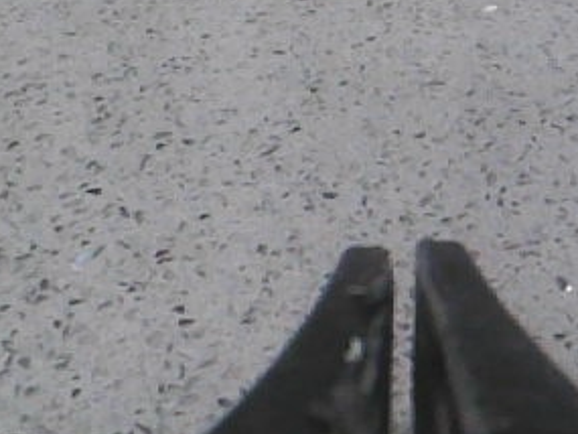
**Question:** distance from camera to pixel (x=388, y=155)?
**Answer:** ~20.6 centimetres

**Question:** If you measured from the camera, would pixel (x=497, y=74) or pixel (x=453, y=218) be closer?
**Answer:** pixel (x=453, y=218)

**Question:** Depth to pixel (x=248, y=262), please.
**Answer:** ~18.5 centimetres

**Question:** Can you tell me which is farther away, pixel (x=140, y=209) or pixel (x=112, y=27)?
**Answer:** pixel (x=112, y=27)

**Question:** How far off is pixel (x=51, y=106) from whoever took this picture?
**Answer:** ~22.5 centimetres

